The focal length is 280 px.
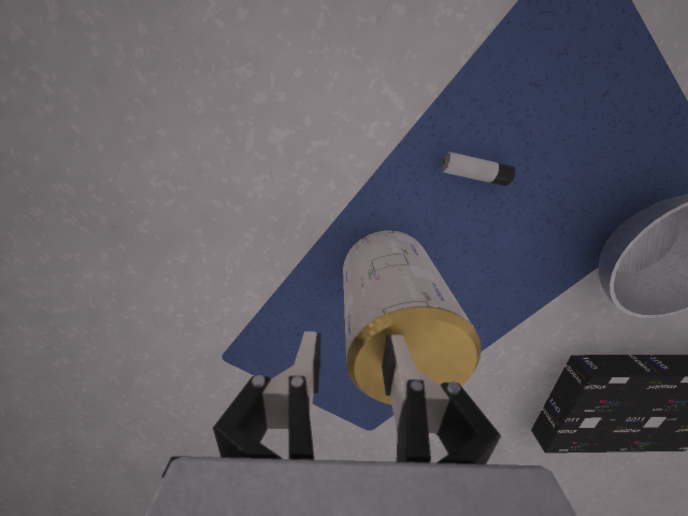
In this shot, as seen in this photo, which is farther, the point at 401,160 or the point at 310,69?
the point at 401,160

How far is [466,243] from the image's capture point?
0.240m

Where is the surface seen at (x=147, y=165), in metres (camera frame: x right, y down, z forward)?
(-0.144, -0.068, 0.206)

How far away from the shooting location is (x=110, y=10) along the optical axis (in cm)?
16.5

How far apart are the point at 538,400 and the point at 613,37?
35.8 cm

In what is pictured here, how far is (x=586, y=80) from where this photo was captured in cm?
18.6

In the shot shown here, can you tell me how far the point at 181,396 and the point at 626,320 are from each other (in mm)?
484

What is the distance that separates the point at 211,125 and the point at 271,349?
21.2 centimetres

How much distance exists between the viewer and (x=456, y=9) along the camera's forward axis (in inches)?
6.63

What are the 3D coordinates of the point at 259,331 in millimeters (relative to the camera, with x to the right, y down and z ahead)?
(-84, 74, 280)

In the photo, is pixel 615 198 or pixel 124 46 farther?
pixel 615 198

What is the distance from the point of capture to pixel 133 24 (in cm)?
16.8

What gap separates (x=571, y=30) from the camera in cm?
17.4

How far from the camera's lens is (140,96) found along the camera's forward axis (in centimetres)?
18.6

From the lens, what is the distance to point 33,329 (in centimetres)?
27.3

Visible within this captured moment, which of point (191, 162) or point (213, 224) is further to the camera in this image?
point (213, 224)

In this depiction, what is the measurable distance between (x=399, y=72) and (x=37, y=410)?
1.694 ft
